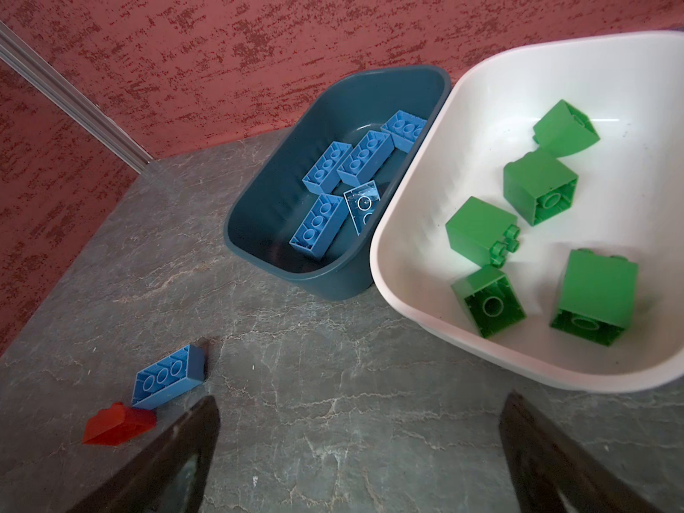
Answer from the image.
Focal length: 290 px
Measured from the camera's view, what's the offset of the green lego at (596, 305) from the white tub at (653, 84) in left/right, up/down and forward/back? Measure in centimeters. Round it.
left by 9, down by 14 and back by 5
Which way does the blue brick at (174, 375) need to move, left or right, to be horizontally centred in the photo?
right
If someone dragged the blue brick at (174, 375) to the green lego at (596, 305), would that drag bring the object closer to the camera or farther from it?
closer
